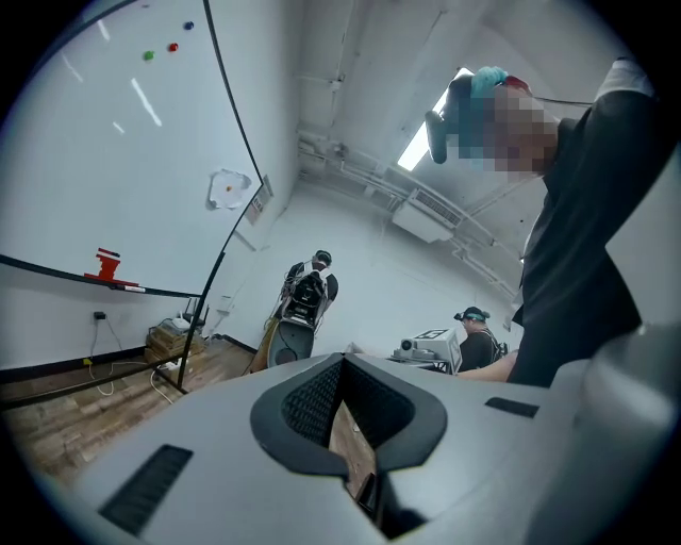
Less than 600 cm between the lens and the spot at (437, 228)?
yes
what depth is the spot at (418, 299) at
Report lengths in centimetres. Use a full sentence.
In this image, the depth of the spot at (418, 299) is roughly 288.6 cm.
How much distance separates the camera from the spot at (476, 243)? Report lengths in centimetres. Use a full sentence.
The range from the camera to the spot at (476, 243) is 273.4 cm.
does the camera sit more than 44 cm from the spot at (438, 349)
no
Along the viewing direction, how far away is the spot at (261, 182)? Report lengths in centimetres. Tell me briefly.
The spot at (261, 182) sits 103.3 cm from the camera.
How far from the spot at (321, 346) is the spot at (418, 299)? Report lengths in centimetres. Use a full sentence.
The direct distance between the spot at (418, 299) and the spot at (321, 346) works out to 197.6 cm.
